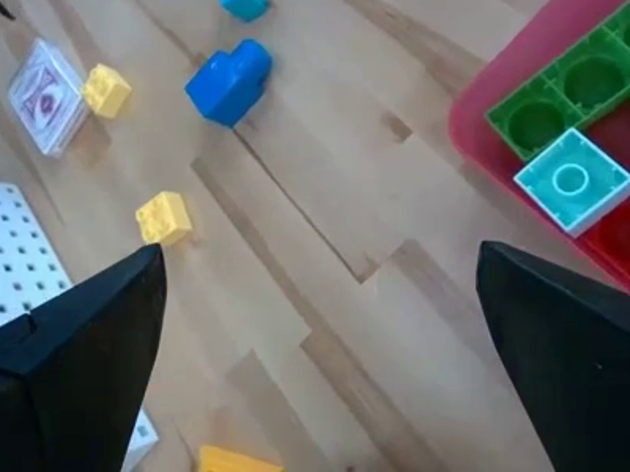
For a two-finger grasp, how wide is the lighter blue block near 572,180? Report lengths in mm.

34 millimeters

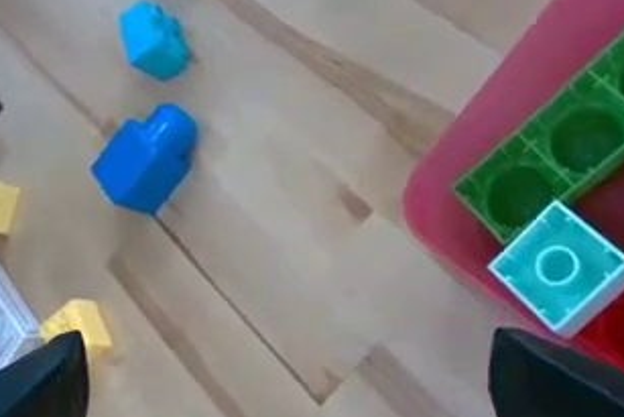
For a two-finger grasp, how wide is the teal die near 562,269? Report lengths in mm.

35 millimeters

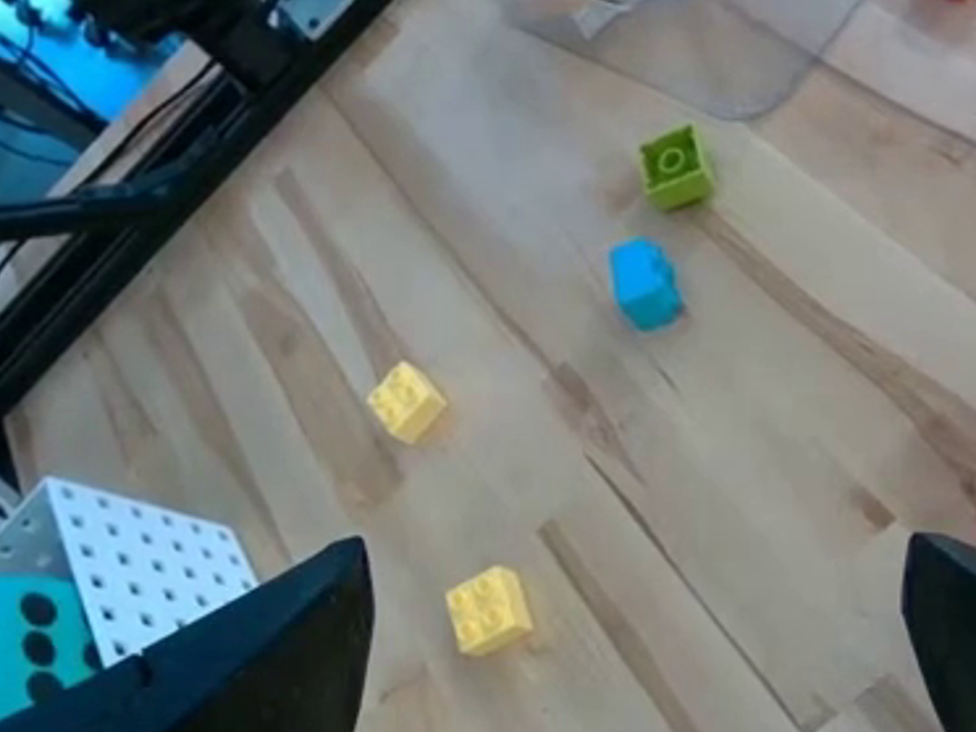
For a two-finger grasp, how wide is the yellow block near 491,620? Report lengths in mm.

36 millimeters

